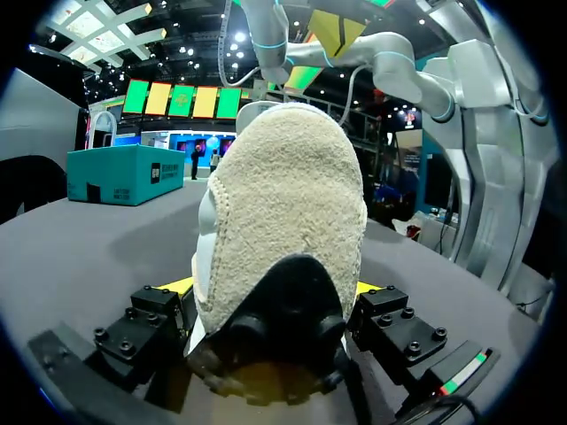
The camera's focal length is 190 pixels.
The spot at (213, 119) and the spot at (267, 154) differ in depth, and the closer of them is the spot at (267, 154).
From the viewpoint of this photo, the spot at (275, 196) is 0.062 m away.
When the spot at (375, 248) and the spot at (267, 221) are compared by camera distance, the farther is the spot at (375, 248).
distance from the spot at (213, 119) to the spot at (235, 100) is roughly 0.854 m
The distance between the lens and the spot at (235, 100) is 4.687 m.
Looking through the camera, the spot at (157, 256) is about 0.174 m away.
